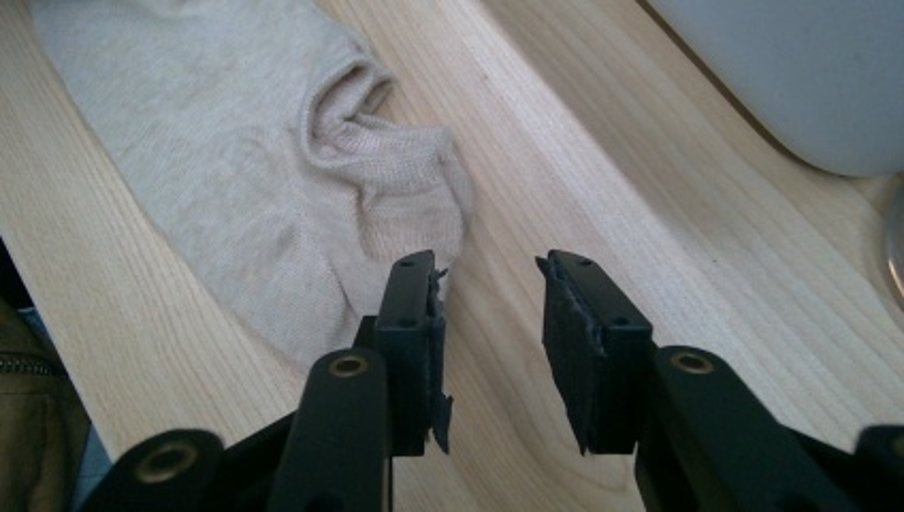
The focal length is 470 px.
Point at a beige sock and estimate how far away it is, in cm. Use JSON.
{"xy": [293, 190], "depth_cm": 14.9}
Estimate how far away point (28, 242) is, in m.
0.148
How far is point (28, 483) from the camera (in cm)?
18.7
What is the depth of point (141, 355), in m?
0.140
